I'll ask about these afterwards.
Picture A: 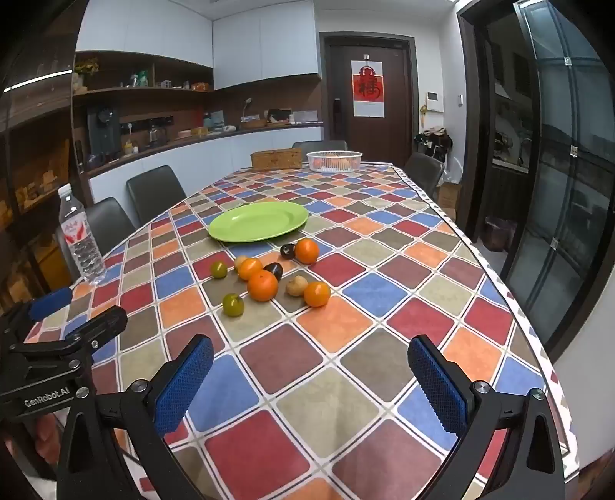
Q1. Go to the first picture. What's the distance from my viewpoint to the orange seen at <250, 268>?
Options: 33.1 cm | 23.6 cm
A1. 33.1 cm

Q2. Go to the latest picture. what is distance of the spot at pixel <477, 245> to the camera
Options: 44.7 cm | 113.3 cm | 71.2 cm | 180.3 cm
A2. 180.3 cm

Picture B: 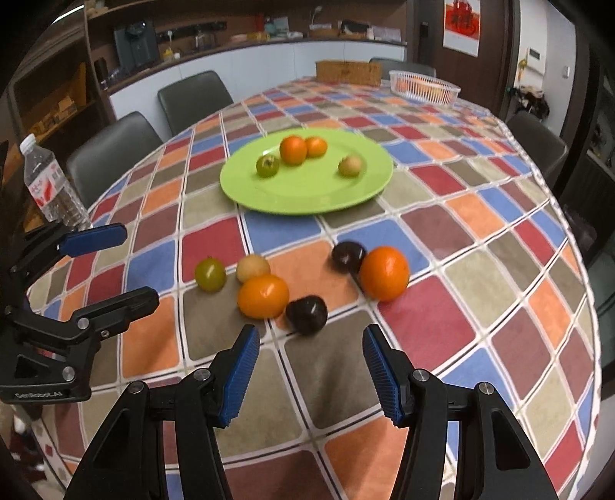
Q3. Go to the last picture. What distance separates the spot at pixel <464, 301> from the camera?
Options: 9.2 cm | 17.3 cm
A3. 17.3 cm

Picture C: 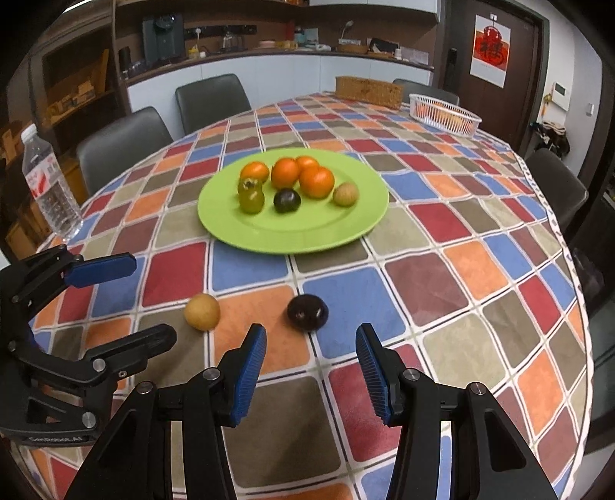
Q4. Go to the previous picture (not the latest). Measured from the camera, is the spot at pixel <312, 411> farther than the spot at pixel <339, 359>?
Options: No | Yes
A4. No

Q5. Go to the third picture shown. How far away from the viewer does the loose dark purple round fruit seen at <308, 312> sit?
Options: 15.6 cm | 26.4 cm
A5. 15.6 cm

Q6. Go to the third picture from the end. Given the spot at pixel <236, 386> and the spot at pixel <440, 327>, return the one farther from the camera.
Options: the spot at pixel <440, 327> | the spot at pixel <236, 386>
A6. the spot at pixel <440, 327>

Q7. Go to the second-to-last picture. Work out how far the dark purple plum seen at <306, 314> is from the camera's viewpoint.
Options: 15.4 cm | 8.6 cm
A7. 15.4 cm

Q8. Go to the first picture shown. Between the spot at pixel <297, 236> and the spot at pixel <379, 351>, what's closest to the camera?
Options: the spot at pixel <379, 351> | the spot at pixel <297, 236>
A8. the spot at pixel <379, 351>

